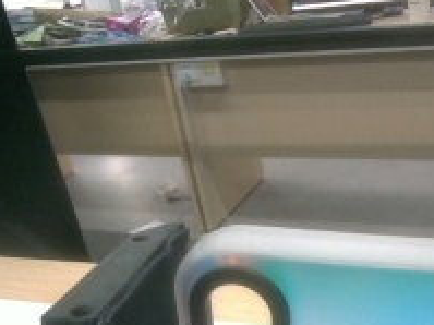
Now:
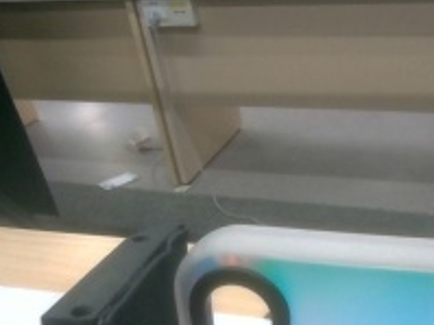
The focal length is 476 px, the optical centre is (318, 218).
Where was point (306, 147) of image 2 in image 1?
[325, 195]
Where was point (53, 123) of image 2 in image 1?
[87, 176]
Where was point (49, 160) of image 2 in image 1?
[83, 210]
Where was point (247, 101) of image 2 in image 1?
[270, 152]
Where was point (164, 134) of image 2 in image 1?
[192, 183]
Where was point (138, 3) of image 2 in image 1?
[172, 66]
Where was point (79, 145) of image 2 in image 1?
[111, 196]
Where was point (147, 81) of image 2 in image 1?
[177, 136]
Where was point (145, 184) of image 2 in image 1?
hidden
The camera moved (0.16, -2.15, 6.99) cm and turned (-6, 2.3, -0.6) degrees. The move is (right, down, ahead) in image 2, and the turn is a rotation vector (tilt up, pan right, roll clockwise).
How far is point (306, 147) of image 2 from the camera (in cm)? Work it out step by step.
Match in image 1: (325, 195)
Lens distortion: small
Corrected for the turn = (325, 195) rotated by (6, -2.3, 0.6) degrees = (306, 145)
Parallax in y = 145 - 147 = -2 px, too small to triangulate
Depth: about 208.2 cm
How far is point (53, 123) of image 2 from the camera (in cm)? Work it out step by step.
Match in image 1: (87, 176)
Lens distortion: small
Corrected for the turn = (87, 176) rotated by (6, -2.3, 0.6) degrees = (60, 121)
Parallax in x = 60 - 53 = 7 px, too small to triangulate
Depth: about 252.4 cm
